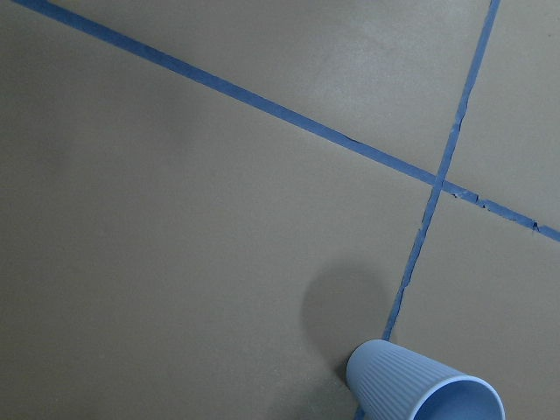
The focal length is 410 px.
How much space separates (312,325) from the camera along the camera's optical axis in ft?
1.143

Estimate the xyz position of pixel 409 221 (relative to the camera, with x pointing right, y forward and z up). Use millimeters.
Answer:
(118, 370, -9)

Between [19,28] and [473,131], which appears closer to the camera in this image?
[19,28]

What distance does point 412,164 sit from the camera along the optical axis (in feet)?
1.206

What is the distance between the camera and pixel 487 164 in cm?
39.2

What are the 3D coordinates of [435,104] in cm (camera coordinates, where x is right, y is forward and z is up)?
(14.1, 37.1, 9.8)

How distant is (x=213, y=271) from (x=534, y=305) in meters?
0.335

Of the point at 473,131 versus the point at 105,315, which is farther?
the point at 473,131

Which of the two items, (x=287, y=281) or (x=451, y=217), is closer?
(x=287, y=281)

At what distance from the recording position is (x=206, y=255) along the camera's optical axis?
318 millimetres

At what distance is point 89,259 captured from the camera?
0.293 m

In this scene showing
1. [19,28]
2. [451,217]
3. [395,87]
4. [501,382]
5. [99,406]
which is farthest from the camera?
[501,382]

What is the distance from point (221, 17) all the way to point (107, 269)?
8.18 inches

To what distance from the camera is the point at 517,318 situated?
415 millimetres

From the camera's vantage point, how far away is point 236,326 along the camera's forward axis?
0.328 meters

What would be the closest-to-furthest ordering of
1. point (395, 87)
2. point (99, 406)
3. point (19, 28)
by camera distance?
point (19, 28) → point (99, 406) → point (395, 87)

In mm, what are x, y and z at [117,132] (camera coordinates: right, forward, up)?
(-117, 294, 58)

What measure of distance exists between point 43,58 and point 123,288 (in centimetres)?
17.0

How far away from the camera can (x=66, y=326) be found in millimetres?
291

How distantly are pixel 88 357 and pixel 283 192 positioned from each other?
191 millimetres

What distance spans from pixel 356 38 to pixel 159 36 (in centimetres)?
16.1

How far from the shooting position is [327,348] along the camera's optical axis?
0.354 metres

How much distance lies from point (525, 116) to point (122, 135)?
0.375 m
